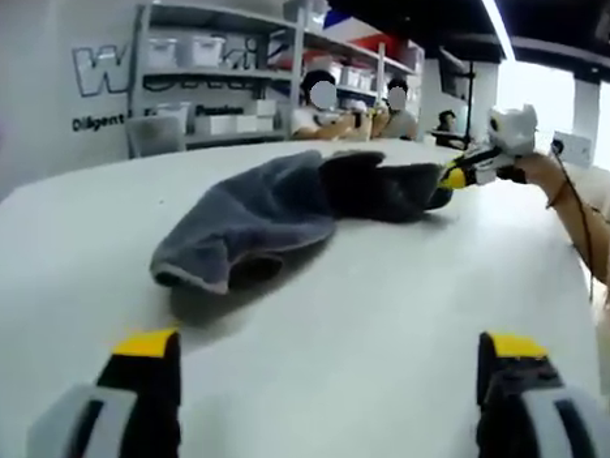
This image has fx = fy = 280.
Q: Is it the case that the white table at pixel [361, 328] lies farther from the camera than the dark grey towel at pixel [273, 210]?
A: No
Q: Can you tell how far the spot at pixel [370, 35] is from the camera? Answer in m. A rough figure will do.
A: ~3.83 metres
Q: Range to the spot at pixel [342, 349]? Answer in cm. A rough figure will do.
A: ~17 centimetres
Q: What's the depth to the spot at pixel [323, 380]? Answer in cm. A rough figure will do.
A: ~15 centimetres
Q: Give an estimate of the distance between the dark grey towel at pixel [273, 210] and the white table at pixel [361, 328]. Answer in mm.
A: ~173 millimetres
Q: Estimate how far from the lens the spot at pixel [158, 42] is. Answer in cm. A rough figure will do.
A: ~147 centimetres
